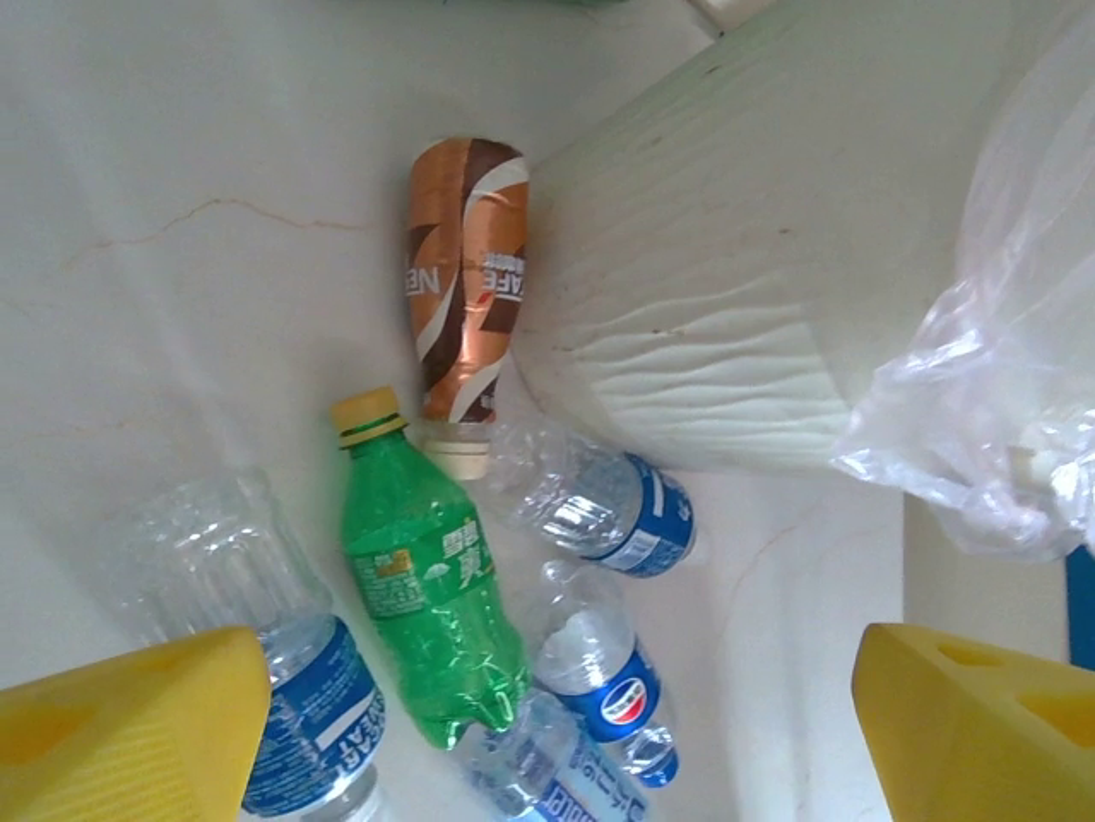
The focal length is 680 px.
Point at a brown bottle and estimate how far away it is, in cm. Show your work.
Position in the image: (466, 281)
Edge pixels: (411, 306), (517, 310)
Size in pixels = √((517 − 411)² + (310 − 306)²) = 106 px
Physical size ≈ 5.1 cm
Distance from the camera = focal length × physical size / size in pixels = 680 × 5.1 / 106 = 32.7 cm
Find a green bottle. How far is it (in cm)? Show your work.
Position in the image: (418, 589)
Edge pixels: (363, 393), (476, 721)
Size in pixels = √((476 − 363)² + (721 − 393)²) = 347 px
Physical size ≈ 15.3 cm
Distance from the camera = focal length × physical size / size in pixels = 680 × 15.3 / 347 = 30.0 cm
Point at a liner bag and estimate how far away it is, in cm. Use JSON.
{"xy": [1001, 379], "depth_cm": 18.8}
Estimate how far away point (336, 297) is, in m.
0.325
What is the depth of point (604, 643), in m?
0.342
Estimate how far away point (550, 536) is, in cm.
34.7
